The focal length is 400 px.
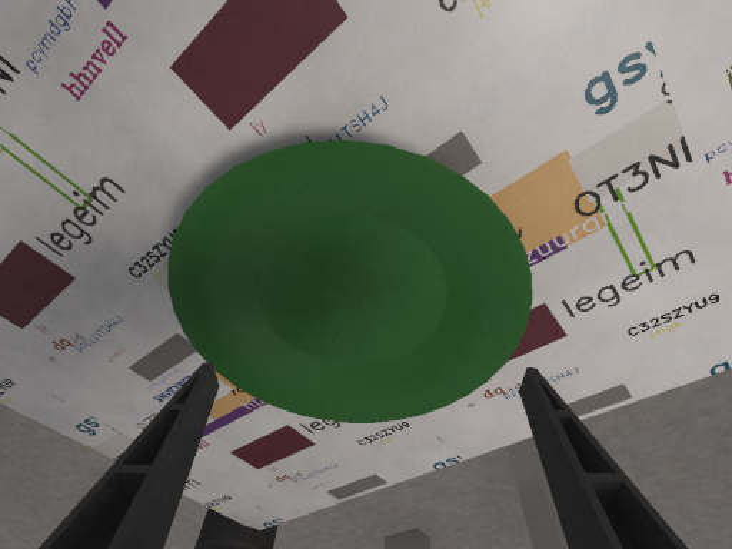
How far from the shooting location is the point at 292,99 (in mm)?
188

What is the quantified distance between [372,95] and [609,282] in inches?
6.94

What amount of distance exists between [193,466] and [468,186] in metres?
0.372

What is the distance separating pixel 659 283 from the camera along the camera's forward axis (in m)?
0.240

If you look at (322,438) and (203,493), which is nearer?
(322,438)

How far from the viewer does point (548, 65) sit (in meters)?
0.175

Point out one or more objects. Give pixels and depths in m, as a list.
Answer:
- plate (349,282): 0.245 m

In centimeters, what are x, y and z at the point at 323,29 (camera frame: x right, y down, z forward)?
(-1.8, -10.4, 17.1)

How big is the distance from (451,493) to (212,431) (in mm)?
2031

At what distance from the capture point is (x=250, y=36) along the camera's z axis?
0.174 meters

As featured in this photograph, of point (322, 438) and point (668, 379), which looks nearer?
point (668, 379)

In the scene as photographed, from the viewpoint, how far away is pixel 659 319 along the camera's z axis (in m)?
0.256

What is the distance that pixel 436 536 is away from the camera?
234.2cm

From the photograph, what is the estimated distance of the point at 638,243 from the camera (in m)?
0.225

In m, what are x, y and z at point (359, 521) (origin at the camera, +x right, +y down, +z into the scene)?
(-0.036, 1.388, 2.268)

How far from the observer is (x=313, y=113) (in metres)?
0.192

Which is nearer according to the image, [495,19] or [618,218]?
[495,19]

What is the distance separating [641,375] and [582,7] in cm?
24.4
